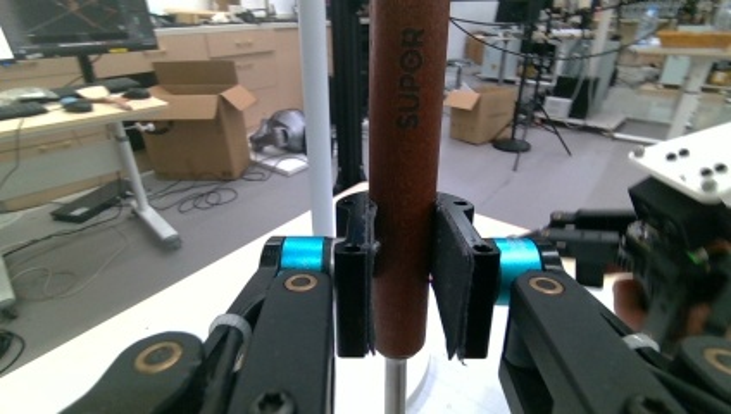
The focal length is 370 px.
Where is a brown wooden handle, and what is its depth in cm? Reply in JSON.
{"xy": [409, 21], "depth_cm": 7.9}
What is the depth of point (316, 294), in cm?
6.8
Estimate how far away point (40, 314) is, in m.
1.300
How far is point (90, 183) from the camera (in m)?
2.090
